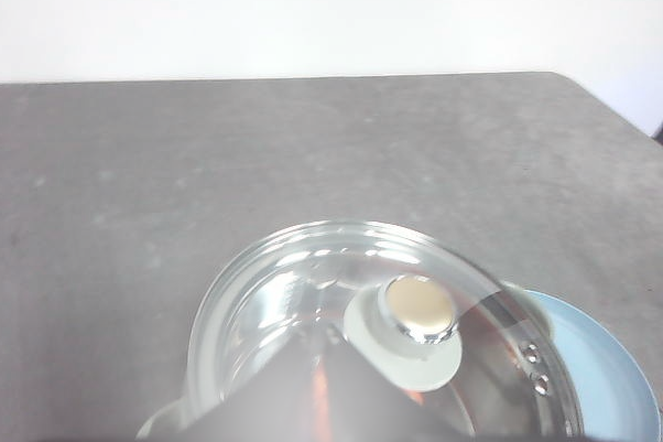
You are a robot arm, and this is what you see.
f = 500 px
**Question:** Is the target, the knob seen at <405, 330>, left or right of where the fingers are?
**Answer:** right

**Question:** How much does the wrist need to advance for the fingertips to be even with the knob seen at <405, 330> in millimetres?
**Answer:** 107

